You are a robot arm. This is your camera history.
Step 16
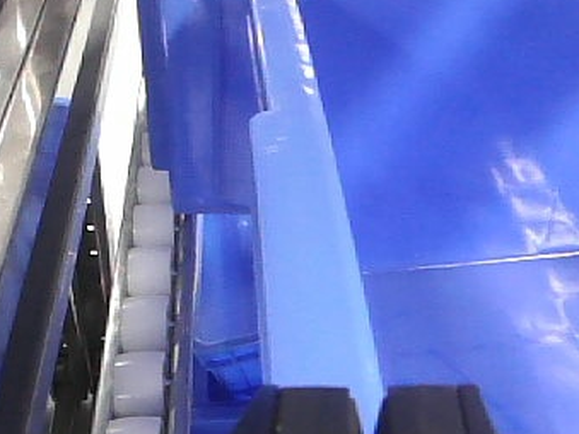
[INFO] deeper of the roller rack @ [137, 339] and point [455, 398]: the roller rack @ [137, 339]
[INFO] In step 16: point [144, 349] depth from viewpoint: 42 centimeters
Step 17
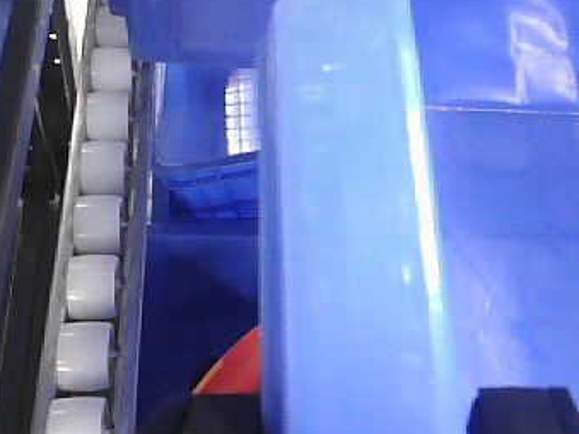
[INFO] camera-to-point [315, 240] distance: 10 centimeters
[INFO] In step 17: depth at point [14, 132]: 48 centimeters
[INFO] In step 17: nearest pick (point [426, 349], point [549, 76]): point [426, 349]
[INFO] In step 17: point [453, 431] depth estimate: 9 centimeters
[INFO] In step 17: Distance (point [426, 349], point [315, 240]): 2 centimeters
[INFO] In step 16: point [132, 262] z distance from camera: 46 centimeters
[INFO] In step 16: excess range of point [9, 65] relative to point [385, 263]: 13 centimeters
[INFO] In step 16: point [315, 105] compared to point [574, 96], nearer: point [315, 105]
